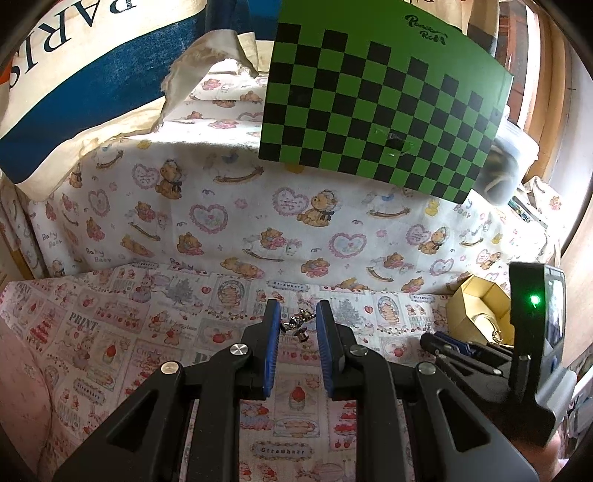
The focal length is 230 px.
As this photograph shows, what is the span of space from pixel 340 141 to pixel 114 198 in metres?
0.209

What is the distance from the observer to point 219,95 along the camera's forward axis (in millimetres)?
204

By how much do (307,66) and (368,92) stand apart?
0.038 metres

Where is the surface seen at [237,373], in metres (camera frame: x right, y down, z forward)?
(-0.019, 0.042, 0.066)

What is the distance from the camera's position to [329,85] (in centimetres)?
10.3

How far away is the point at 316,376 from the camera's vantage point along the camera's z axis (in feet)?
0.547

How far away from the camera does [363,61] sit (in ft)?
0.298

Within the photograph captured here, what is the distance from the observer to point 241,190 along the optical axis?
172 mm

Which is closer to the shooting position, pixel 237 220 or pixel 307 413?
pixel 307 413

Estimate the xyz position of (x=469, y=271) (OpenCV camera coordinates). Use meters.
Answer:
(0.236, 0.033, 0.241)

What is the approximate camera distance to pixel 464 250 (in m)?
0.216

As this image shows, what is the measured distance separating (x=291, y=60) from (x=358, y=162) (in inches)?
3.04

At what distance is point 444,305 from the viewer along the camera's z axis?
252mm

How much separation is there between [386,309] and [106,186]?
322 millimetres

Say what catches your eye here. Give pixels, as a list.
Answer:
- small silver trinket (296, 325)

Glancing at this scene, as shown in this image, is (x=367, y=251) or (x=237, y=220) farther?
(x=367, y=251)

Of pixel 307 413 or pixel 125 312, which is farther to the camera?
pixel 125 312

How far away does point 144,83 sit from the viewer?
0.111 m
